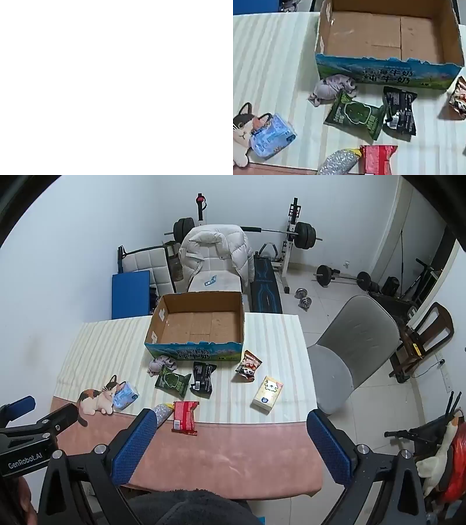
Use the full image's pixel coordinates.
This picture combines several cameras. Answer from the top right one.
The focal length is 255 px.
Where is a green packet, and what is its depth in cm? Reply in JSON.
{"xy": [353, 115], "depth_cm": 56.2}
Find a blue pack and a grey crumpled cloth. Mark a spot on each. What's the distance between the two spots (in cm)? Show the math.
Blue pack: pixel (271, 136), depth ≈ 53.7 cm
Grey crumpled cloth: pixel (330, 88), depth ≈ 58.3 cm
Gap across the image ≈ 16.6 cm
Depth gap = 58.3 - 53.7 = 4.6 cm
Total distance = √(gap across the image² + depth gap²) = √(16.6² + 4.6²) = 17.2 cm
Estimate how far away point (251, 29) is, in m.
0.710
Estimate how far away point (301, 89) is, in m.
0.627
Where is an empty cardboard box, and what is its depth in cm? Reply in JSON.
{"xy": [389, 27], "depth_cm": 69.5}
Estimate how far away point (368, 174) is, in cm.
51.7
